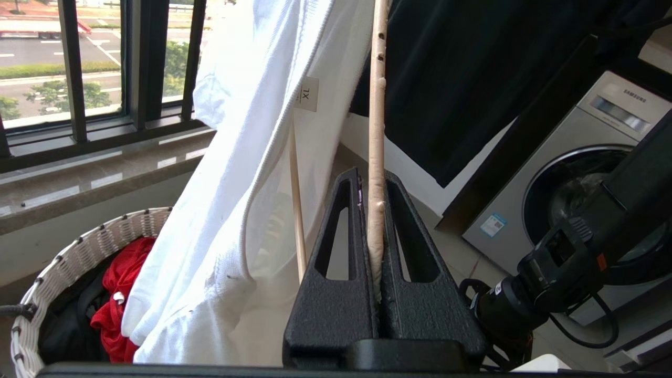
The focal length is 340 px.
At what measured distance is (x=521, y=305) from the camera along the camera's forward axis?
528 mm

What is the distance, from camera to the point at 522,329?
541 millimetres

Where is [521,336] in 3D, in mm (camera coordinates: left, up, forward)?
(-304, -233, 552)

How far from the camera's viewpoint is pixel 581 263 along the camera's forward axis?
1.444ft

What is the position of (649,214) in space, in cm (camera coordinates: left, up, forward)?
(-35.3, -2.3, 37.8)

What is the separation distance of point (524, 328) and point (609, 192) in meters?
0.257

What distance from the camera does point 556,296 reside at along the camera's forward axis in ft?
1.590

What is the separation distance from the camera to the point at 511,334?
0.552m

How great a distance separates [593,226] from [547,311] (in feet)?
0.525

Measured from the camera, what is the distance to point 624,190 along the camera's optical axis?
1.272 ft

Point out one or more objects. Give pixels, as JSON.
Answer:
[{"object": "hanger wire", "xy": [376, 132]}, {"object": "garment", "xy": [252, 157]}, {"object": "washing machine", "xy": [592, 174]}]

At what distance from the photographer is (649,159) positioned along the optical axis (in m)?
0.367

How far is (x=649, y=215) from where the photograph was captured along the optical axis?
1.240 ft
